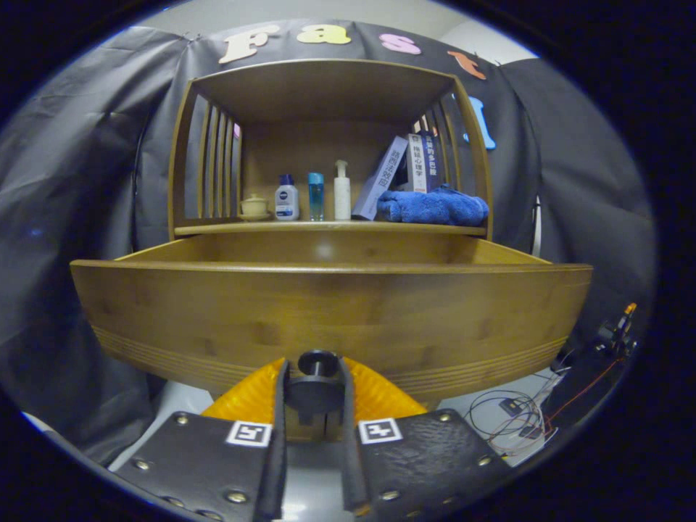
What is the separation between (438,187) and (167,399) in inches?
44.95

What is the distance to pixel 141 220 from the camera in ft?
1.730

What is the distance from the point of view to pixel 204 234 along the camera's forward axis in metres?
0.352

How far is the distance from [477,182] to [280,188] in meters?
0.457

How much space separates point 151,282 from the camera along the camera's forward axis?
0.129 m

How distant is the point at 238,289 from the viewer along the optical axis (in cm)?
13.4

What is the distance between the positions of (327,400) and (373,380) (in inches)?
1.11

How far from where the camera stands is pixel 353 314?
14.3 cm

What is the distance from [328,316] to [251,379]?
63 mm

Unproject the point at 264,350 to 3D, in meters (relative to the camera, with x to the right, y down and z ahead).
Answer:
(-0.056, 0.071, 0.144)

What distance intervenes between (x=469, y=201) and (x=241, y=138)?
25.77 inches

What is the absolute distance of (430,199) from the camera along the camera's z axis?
34.1cm

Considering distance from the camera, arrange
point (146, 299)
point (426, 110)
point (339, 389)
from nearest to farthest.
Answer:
point (339, 389), point (146, 299), point (426, 110)

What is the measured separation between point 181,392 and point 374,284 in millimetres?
932

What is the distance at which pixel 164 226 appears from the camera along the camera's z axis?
0.569 m

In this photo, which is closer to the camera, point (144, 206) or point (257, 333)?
point (257, 333)

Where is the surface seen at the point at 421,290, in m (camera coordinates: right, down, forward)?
(0.046, 0.020, 0.143)

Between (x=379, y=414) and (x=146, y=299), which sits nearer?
(x=379, y=414)

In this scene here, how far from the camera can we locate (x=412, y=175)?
19.90 inches

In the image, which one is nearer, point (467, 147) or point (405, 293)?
point (405, 293)

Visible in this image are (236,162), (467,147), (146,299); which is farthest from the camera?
(467,147)

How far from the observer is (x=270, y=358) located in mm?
145

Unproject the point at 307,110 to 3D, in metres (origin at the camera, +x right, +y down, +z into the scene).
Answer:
(-0.092, -0.484, 0.528)
